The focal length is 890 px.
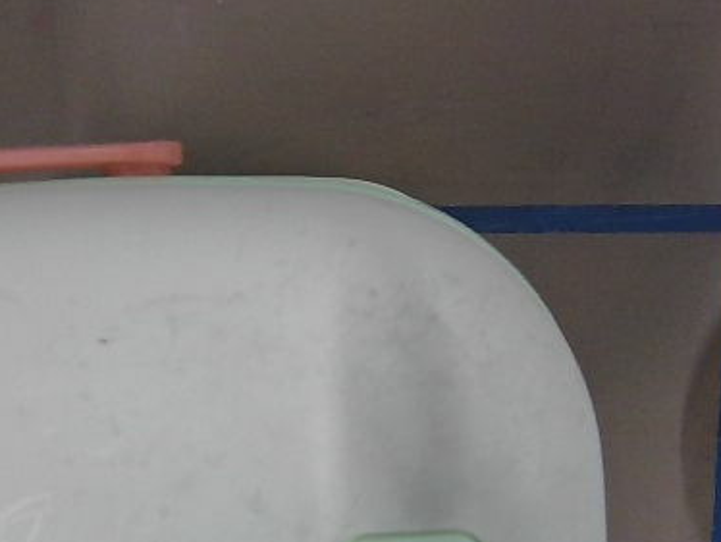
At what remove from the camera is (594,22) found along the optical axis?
318 mm

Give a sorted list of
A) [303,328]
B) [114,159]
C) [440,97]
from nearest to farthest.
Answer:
[303,328] → [114,159] → [440,97]

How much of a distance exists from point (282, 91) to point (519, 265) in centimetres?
10.7

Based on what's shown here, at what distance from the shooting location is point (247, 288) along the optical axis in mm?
152

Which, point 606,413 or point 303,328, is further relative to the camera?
point 606,413

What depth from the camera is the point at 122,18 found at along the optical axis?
1.057 ft

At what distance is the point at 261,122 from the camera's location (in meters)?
0.33

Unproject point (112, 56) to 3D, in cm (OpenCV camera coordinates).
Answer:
(-8.9, -7.7, 32.4)

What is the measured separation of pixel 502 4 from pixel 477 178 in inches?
2.42

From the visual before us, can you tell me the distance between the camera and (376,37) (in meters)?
0.32

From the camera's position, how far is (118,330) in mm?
153

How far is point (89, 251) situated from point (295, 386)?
43mm

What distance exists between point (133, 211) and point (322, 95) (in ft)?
0.57

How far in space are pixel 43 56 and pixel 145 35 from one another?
3.8 centimetres

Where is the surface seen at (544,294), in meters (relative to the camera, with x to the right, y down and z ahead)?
(0.069, 0.009, 0.332)

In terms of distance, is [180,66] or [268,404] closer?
[268,404]

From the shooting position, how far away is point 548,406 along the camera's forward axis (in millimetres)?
162

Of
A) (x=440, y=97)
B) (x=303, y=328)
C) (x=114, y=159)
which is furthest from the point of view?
(x=440, y=97)

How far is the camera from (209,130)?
1.071 ft

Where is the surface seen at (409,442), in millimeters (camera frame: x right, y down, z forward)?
(9, 30, 154)

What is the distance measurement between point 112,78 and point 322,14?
7.9 centimetres

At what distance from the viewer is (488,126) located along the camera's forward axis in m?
0.32

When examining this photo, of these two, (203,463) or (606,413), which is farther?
(606,413)
